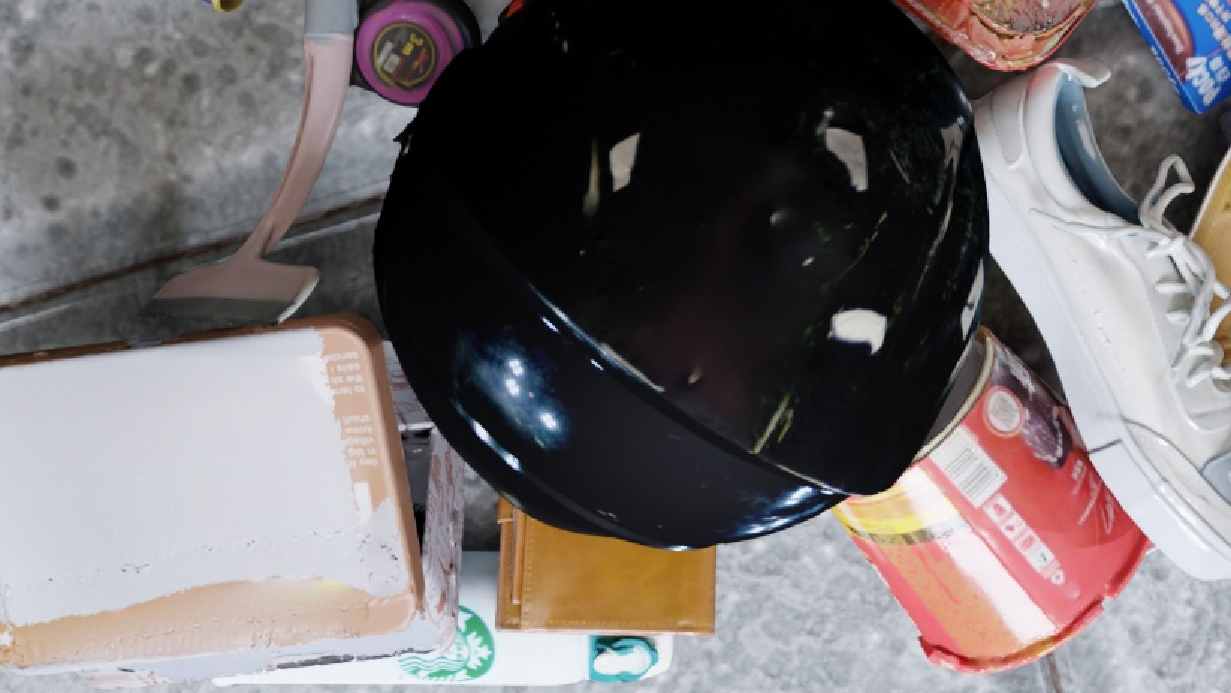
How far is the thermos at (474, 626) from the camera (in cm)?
68.9
